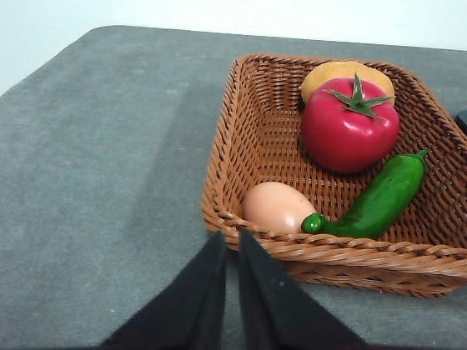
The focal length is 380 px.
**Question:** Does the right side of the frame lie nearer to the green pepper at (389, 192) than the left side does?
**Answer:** yes

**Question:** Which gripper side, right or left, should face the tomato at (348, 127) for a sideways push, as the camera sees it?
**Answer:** right

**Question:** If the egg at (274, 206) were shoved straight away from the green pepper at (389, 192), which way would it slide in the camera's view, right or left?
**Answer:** left

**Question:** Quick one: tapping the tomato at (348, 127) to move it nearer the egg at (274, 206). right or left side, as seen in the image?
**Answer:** right

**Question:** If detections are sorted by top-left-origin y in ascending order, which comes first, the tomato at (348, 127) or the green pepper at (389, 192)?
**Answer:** the tomato

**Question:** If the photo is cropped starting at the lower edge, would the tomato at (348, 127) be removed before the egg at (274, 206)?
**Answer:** no

